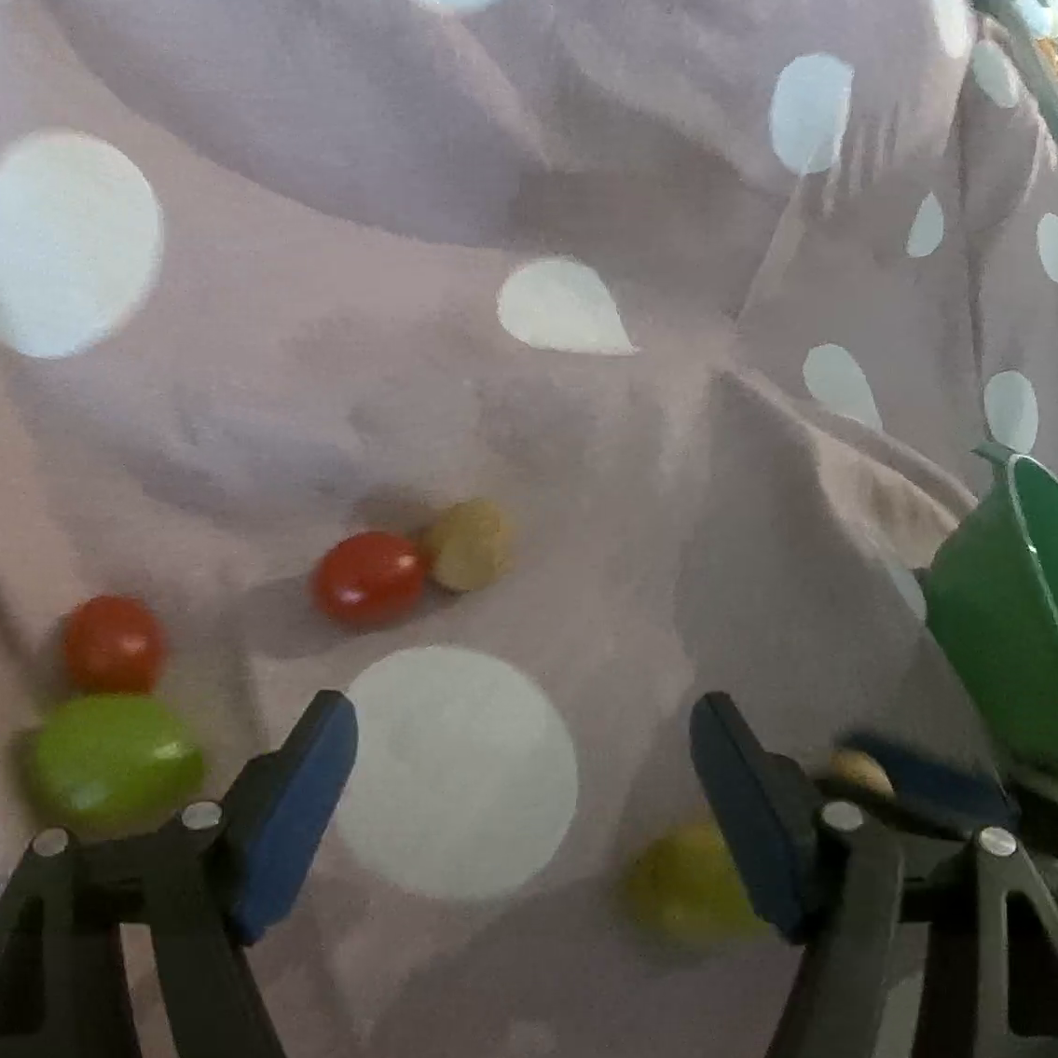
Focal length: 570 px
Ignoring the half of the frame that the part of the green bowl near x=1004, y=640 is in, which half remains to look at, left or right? left
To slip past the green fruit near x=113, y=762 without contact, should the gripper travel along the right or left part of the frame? right
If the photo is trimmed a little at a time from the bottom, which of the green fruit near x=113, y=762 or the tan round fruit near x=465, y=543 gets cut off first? the green fruit
